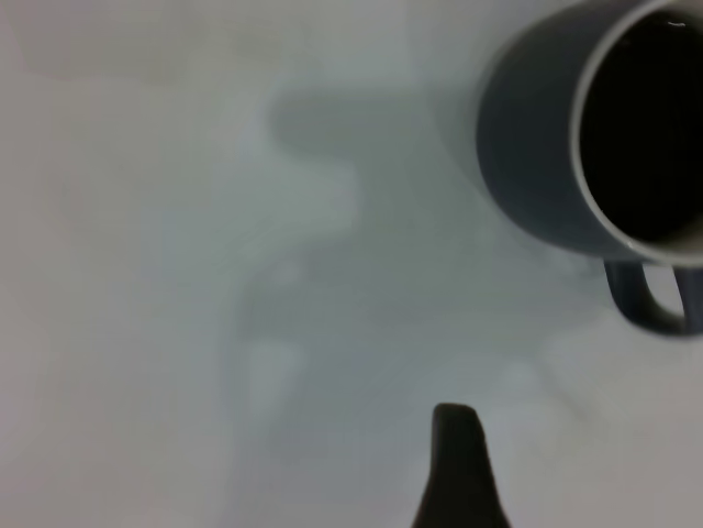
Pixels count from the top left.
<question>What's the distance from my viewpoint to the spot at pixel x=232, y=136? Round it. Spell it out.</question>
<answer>twenty-eight centimetres</answer>
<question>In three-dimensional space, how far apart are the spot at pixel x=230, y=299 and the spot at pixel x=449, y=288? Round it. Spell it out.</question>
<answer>ten centimetres</answer>
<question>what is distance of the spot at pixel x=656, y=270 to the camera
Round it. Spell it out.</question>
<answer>thirty-two centimetres</answer>
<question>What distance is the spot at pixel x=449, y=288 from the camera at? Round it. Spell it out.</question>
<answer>thirty centimetres</answer>
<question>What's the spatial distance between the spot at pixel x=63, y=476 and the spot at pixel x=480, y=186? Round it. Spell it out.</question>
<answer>twenty-two centimetres</answer>
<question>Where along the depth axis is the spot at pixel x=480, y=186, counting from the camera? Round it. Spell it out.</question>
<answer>thirty centimetres</answer>
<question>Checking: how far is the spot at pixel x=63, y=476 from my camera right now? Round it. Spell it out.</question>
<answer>twenty-nine centimetres</answer>
